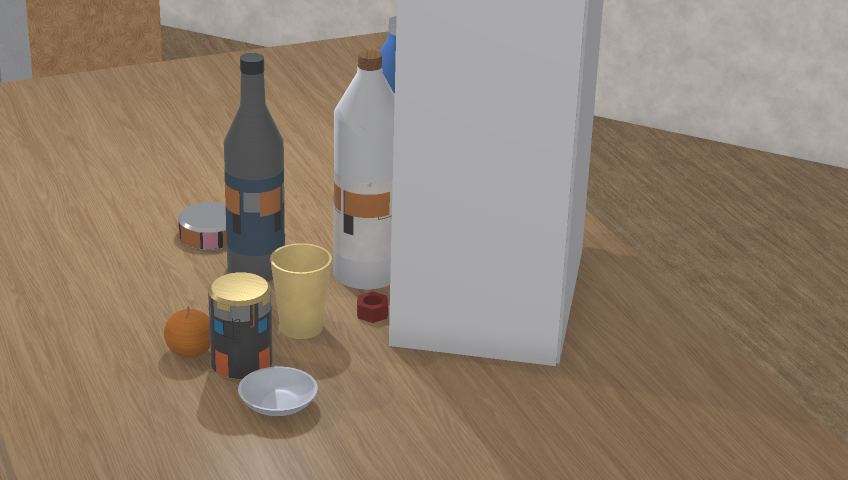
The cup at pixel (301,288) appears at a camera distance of 205 cm.
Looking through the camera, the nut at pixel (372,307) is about 213 cm away.
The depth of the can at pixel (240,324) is 197 cm.
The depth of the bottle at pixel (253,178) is 214 cm.
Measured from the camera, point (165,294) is 218 cm away.
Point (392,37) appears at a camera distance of 220 cm.
